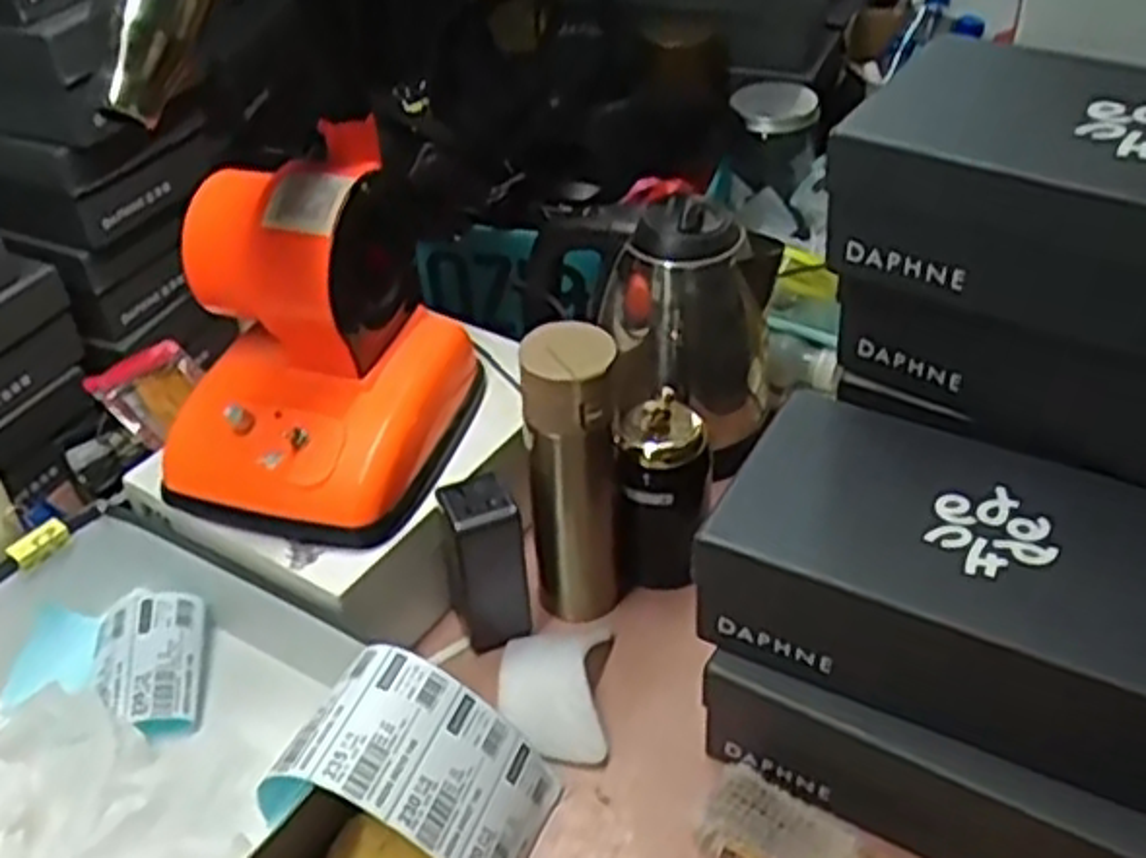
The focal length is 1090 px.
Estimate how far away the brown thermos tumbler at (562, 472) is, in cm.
78.3
